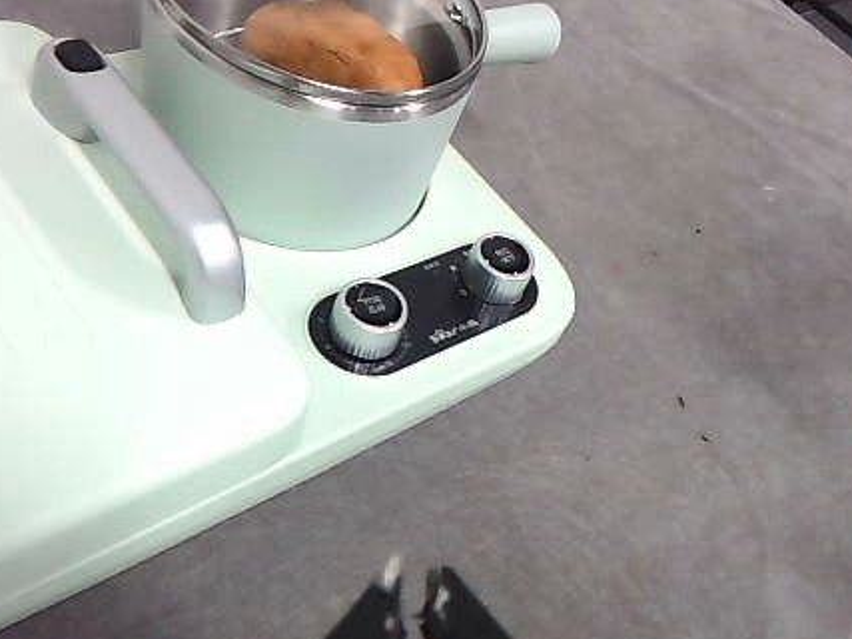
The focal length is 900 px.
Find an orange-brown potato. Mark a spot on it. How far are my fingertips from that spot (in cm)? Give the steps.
Where the fingertips would meet: at (423, 600), depth ≈ 12.3 cm
Orange-brown potato: at (324, 40), depth ≈ 40.8 cm
Ahead = object depth - fingertip depth = 40.8 - 12.3 = 28.5 cm
Right of the fingertips ≈ -4.2 cm
Down from the fingertips ≈ -18.3 cm
Distance = sqrt(ahead^2 + right^2 + down^2) = sqrt(28.5^2 + (-4.2)^2 + (-18.3)^2) = 34.1 cm
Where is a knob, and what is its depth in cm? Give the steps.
Pixel: (368, 312)
Edges: (357, 358), (377, 280)
Apparent size = sqrt((377 - 357)^2 + (358 - 280)^2) = 81 px
Actual size ≈ 3.8 cm
Distance from the camera = focal length * actual size / apparent size = 900 * 3.8 / 81 = 42.2 cm
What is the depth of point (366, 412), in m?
0.393
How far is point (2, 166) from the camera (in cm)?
37.0
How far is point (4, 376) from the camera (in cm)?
31.5
